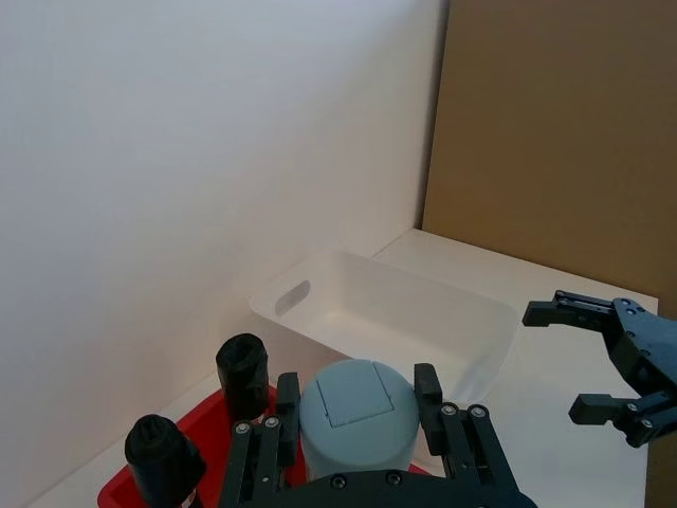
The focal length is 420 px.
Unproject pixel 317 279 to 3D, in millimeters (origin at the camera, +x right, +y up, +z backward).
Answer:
(-35, -49, -643)

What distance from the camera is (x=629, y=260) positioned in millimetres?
761

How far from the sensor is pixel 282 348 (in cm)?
49.8

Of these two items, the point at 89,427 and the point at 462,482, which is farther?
the point at 89,427

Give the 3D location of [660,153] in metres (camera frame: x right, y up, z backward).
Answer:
(0.528, 0.155, -0.681)

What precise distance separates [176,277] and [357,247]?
39.5cm

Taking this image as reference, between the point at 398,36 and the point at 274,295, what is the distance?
481mm

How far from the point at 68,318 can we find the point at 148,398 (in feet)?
0.526

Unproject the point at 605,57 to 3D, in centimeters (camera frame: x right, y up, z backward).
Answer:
(43.3, 31.0, -67.4)

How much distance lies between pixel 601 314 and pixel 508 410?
11.66 inches

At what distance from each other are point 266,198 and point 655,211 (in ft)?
2.169

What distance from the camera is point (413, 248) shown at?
894mm

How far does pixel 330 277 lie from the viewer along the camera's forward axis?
65.7 centimetres

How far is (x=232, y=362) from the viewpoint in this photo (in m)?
0.358

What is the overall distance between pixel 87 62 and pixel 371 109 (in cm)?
45.5

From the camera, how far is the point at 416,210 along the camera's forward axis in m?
0.978

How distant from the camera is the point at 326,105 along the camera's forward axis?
1.982ft

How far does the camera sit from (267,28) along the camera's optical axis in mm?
476

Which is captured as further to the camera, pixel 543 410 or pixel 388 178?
pixel 388 178

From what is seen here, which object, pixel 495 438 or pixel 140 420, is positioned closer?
pixel 495 438

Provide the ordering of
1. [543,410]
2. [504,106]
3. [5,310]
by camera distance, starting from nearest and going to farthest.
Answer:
[5,310] → [543,410] → [504,106]

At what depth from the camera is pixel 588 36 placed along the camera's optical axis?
676 millimetres

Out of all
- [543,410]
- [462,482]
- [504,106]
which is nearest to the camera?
[462,482]
